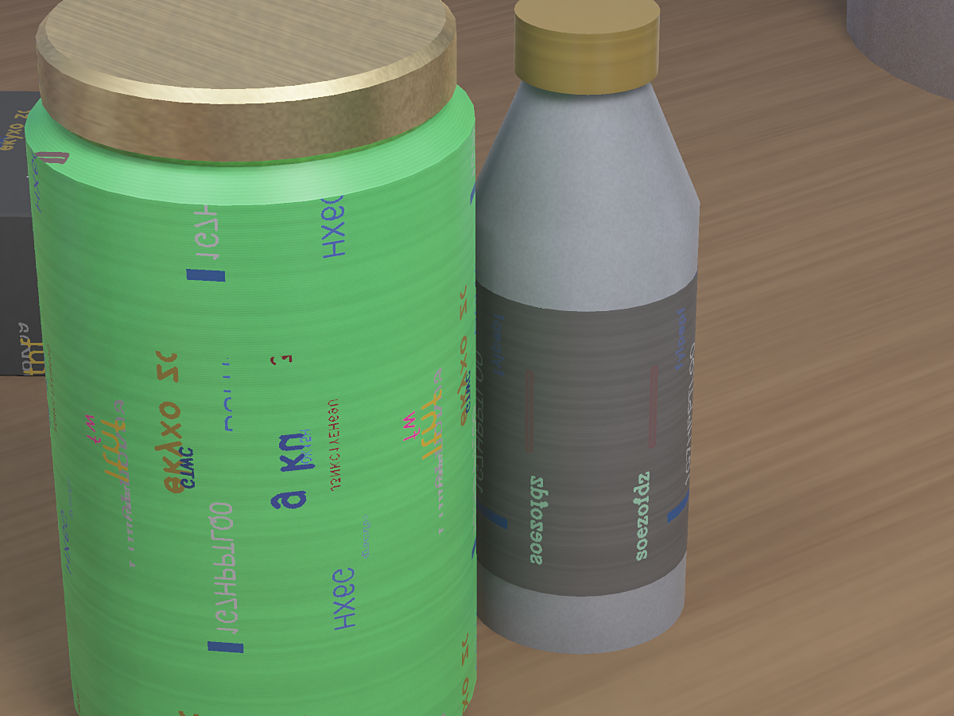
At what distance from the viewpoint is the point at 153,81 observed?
47.1cm

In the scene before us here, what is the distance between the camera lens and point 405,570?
520 mm

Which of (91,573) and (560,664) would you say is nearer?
(91,573)

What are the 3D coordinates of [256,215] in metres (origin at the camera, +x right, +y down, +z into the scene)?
(-0.039, -0.026, 0.473)

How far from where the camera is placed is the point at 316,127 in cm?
47.2

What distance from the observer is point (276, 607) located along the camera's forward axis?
51.0 cm

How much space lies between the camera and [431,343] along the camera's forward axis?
0.504m

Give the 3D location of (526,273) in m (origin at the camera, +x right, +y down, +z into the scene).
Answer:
(0.010, -0.018, 0.547)

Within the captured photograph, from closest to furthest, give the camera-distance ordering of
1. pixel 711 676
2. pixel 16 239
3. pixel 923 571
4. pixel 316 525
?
pixel 316 525 < pixel 711 676 < pixel 923 571 < pixel 16 239

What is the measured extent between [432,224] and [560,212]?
5.4 centimetres

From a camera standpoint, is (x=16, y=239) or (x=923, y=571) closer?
(x=923, y=571)

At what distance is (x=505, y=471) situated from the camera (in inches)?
22.52

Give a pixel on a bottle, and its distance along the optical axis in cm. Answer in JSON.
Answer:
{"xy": [583, 339], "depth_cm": 55.0}

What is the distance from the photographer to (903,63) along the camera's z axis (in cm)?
90.0

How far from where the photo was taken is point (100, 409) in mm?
502

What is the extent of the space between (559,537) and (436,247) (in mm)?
100

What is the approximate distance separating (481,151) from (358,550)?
0.353 m

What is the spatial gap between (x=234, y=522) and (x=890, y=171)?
1.261 feet
